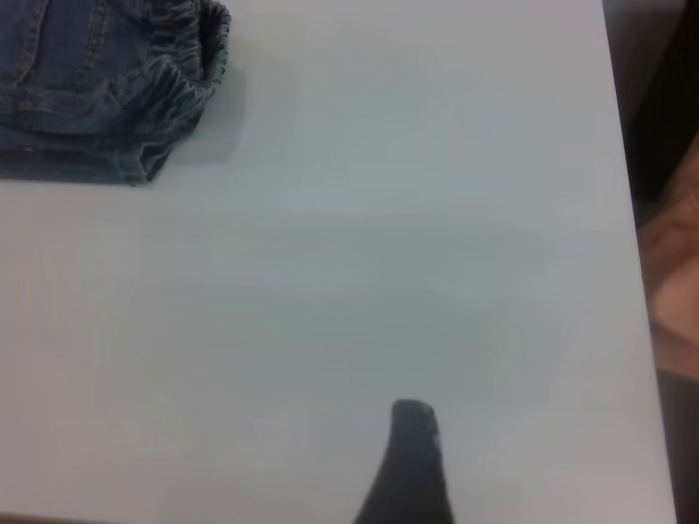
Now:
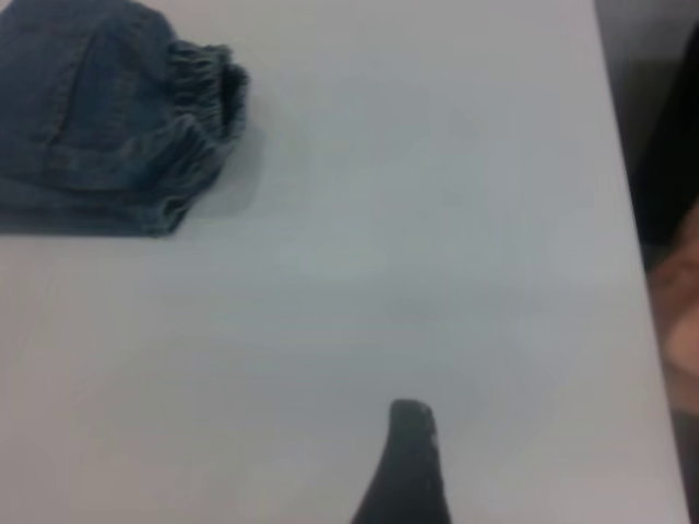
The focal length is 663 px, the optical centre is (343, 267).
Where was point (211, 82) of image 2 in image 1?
[189, 20]
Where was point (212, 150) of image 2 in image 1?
[191, 93]
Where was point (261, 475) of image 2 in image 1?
[240, 431]
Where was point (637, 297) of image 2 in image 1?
[626, 256]
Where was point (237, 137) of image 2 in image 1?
[218, 80]
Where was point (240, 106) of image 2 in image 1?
[221, 47]
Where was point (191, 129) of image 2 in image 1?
[168, 71]
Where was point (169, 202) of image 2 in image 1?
[147, 148]
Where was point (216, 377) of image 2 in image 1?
[195, 331]
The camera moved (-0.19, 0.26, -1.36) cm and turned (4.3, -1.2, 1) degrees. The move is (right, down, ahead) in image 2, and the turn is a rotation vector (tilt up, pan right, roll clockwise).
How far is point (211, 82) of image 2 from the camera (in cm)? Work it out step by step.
Same point in image 1: (189, 20)
Lens distortion: small
Corrected for the turn = (189, 20) rotated by (-4.3, 1.2, -1) degrees = (203, 79)
Disparity in x = 203 - 211 = -8 px, too small to triangulate
Depth by eye ≈ 49.3 cm
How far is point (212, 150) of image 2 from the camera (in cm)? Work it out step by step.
Same point in image 1: (191, 93)
Lens distortion: small
Corrected for the turn = (191, 93) rotated by (-4.3, 1.2, -1) degrees = (205, 148)
Disparity in x = 205 - 212 = -7 px, too small to triangulate
Depth by eye ≈ 47.0 cm
